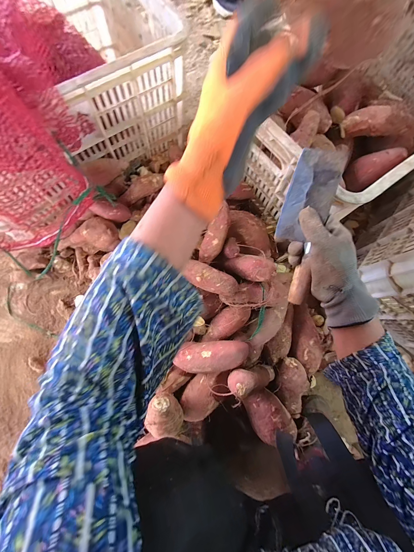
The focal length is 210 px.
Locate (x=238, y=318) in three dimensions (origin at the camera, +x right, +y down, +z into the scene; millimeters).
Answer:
(62, 82, 410)

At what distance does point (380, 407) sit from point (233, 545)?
21.0cm

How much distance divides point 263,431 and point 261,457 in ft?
0.395

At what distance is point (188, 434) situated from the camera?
1.445 feet

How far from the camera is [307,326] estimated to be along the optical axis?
0.489 m

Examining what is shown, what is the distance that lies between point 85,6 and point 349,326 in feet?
2.877

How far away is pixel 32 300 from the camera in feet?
1.662

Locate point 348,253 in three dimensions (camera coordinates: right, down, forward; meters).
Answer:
(0.180, -0.028, 0.267)

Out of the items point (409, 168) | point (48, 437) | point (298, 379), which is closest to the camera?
point (48, 437)

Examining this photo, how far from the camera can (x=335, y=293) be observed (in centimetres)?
27.2

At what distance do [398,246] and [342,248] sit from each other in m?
0.254

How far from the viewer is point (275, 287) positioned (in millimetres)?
430

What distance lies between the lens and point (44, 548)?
9.8 cm

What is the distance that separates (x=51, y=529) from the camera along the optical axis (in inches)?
4.03

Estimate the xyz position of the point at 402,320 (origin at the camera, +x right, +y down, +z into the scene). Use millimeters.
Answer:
(426, 97, 457)

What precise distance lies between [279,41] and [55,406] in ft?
0.896

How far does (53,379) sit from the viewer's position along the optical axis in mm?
152

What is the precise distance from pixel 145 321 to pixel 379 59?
34.44 inches

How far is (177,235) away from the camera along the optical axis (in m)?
0.168

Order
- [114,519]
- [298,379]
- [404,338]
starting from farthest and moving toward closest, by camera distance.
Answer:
1. [404,338]
2. [298,379]
3. [114,519]

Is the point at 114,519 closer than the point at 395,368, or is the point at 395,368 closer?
the point at 114,519

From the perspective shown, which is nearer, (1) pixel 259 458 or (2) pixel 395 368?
(2) pixel 395 368

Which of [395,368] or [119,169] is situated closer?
[395,368]
